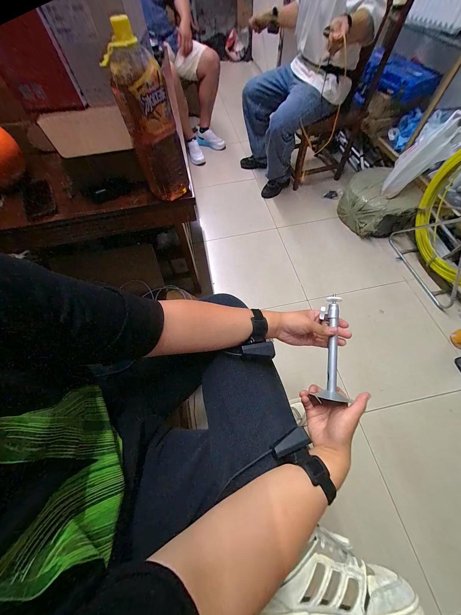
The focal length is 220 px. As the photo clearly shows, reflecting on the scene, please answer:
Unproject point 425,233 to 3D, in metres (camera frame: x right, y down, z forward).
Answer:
(1.125, -0.429, 1.261)

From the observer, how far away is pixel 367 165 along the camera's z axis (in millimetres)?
1791

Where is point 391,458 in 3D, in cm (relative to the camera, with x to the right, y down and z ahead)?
(67.5, 63.3, 91.5)

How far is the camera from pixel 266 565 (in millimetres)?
255

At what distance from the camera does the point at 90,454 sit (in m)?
0.318

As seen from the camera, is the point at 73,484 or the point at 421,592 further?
the point at 421,592

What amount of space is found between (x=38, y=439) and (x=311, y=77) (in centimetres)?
193.6

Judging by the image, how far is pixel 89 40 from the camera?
0.404 metres

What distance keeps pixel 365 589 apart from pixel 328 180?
2187 mm

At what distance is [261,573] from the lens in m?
0.250

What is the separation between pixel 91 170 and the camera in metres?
0.621

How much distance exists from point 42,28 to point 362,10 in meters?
1.258

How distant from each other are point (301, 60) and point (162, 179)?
4.261 feet

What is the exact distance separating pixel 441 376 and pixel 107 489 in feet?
4.702

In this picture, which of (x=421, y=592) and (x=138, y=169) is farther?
(x=421, y=592)

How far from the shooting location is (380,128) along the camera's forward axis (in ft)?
5.076

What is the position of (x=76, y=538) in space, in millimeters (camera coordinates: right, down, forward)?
(-167, 250, 236)

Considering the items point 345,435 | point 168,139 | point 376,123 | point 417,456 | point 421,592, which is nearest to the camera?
point 345,435

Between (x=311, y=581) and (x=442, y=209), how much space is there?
1687 mm

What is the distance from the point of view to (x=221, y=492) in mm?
347

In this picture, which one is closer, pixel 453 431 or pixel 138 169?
pixel 138 169

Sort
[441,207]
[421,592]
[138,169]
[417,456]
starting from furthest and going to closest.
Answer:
[441,207], [417,456], [421,592], [138,169]

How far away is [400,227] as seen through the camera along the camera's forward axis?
139.2 cm
